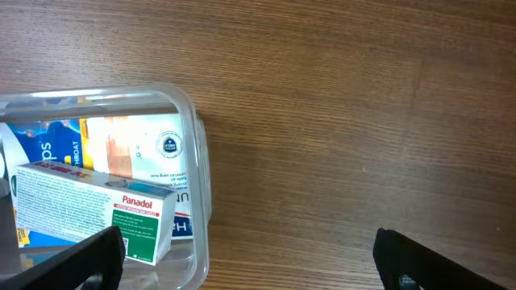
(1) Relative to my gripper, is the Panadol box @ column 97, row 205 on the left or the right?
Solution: Left.
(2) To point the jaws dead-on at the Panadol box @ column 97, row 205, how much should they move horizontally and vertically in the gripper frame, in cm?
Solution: Left 11.2 centimetres / down 4.5 centimetres.
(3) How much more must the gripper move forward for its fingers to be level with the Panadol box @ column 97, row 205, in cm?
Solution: About 7.6 centimetres.
